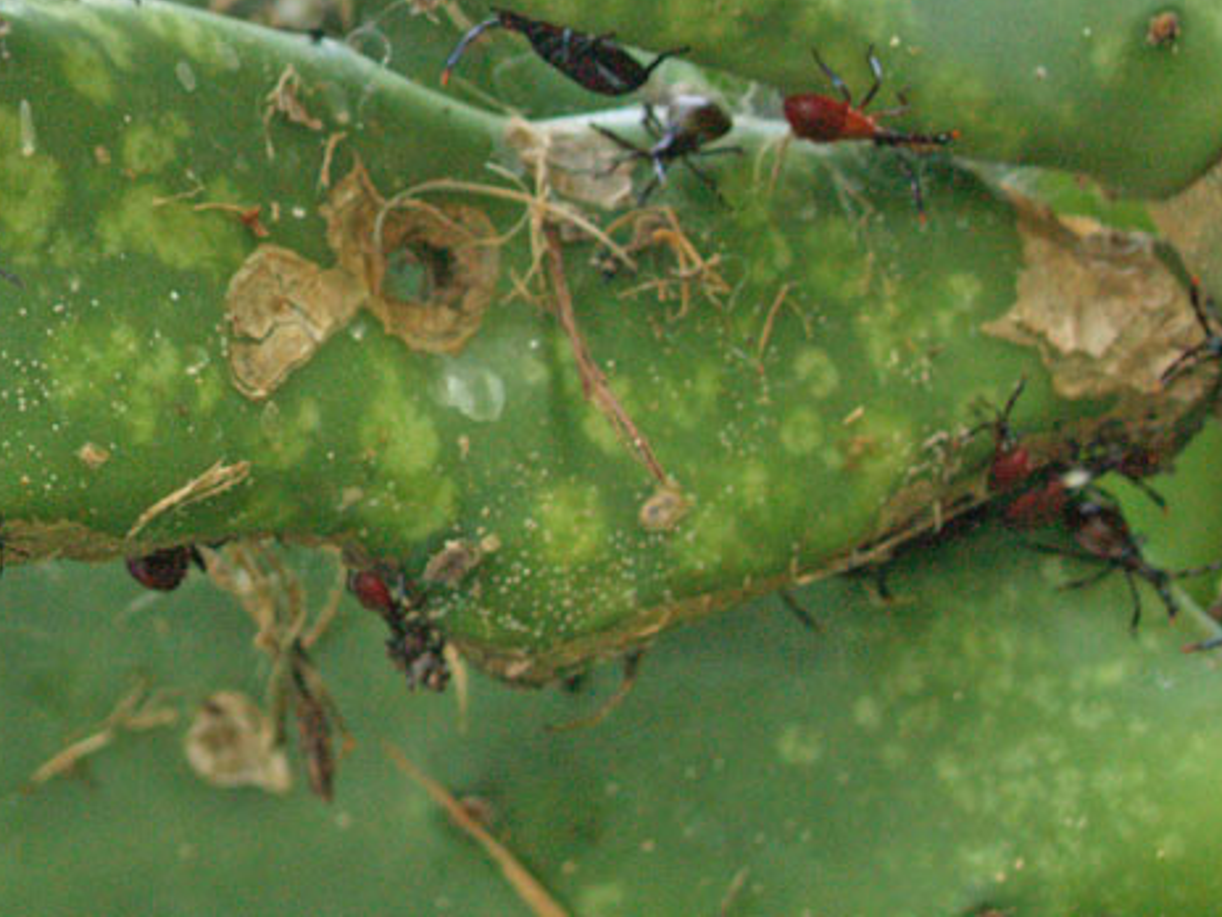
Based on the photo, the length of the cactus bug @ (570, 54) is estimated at 1.6 centimetres.
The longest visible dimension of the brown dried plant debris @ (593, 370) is 2.0 centimetres.
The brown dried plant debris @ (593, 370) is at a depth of 21.9 centimetres.
